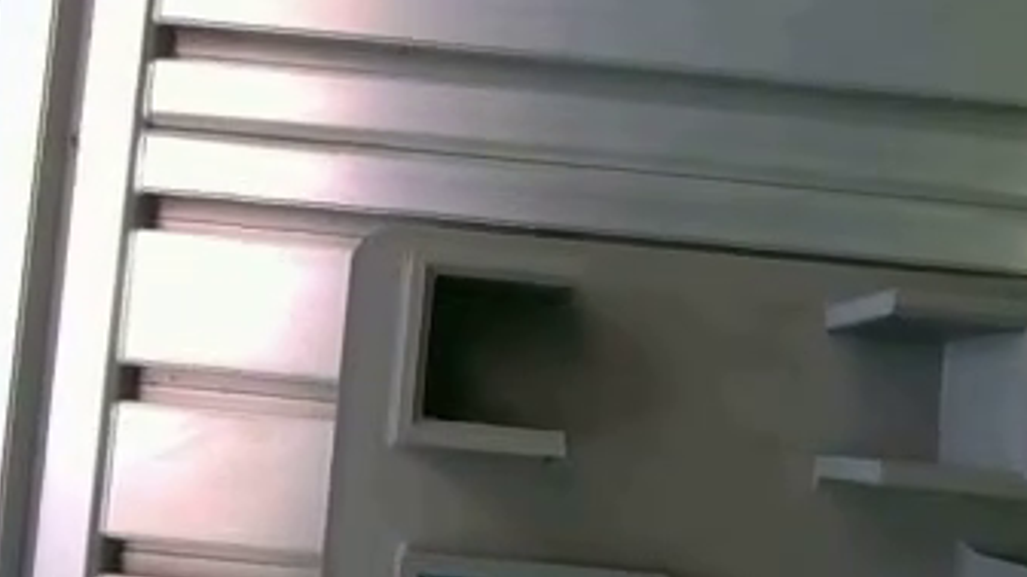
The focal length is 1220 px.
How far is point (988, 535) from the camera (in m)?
0.271
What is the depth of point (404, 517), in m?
0.270
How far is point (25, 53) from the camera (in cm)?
28.1
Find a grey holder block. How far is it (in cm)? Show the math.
Pixel: (970, 438)
Edges: (929, 488), (945, 297)
Apparent size = sqrt((945 - 929)^2 + (488 - 297)^2) = 192 px
True size ≈ 3.7 cm
Depth = focal length * true size / apparent size = 1220 * 3.7 / 192 = 23.5 cm
